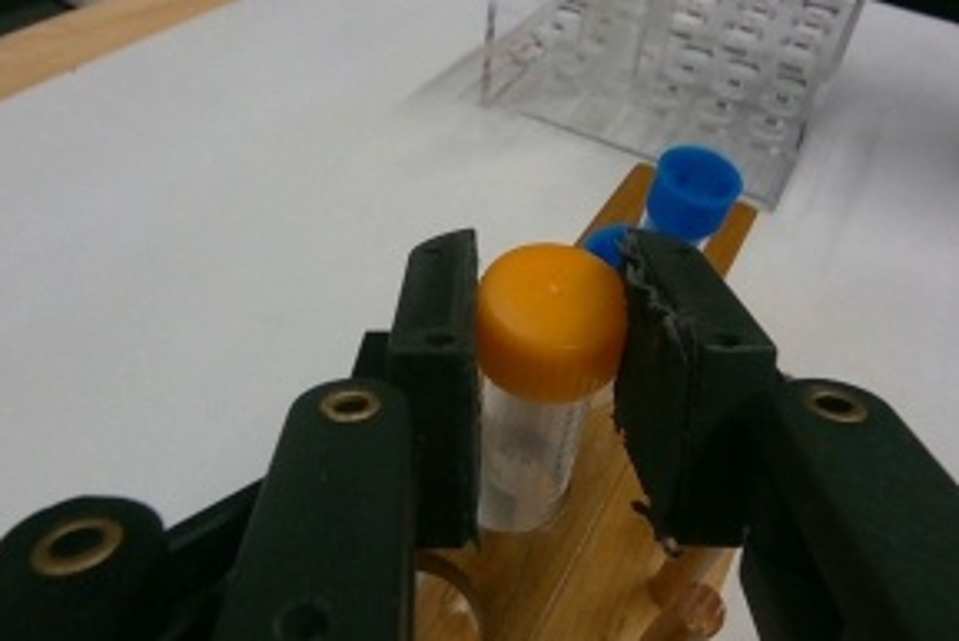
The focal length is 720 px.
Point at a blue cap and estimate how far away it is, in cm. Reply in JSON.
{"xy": [698, 184], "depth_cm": 13.8}
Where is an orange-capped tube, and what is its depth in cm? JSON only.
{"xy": [552, 310], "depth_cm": 8.4}
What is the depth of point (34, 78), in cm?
39.7
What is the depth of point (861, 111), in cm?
39.9
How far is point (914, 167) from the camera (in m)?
0.361
